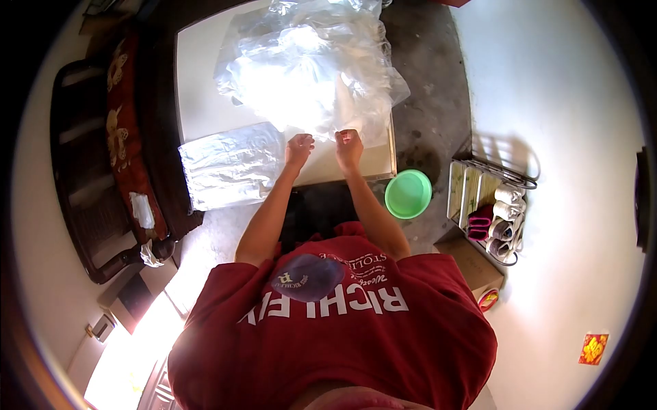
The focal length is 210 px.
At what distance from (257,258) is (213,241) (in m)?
1.316

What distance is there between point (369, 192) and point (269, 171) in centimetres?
40.0

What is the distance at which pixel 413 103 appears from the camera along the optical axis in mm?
1250

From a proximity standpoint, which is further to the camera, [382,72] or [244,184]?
[244,184]

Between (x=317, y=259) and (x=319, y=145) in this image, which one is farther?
(x=319, y=145)

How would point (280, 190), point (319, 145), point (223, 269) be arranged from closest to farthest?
point (223, 269) → point (280, 190) → point (319, 145)

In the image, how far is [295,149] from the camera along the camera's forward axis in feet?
1.705

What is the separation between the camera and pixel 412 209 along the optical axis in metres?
1.365

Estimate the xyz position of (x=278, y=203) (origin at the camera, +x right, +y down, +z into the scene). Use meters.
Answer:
(-0.109, 0.005, 0.440)

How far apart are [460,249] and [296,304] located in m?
1.514

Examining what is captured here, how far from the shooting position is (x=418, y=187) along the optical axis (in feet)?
4.371

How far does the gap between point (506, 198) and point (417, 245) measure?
89.1 centimetres

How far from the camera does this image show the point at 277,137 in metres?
0.684

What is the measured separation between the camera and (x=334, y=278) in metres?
0.283

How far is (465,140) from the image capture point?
1.260m

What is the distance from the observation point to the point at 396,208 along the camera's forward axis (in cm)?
135.1

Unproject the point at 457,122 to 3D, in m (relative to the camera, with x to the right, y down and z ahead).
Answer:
(0.930, -0.571, 1.234)

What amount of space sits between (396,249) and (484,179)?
0.964 meters

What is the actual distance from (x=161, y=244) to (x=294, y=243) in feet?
3.509

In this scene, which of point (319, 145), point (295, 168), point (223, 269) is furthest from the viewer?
point (319, 145)

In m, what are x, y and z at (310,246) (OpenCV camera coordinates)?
(-0.034, 0.083, 0.375)

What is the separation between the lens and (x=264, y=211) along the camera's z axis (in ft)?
1.378
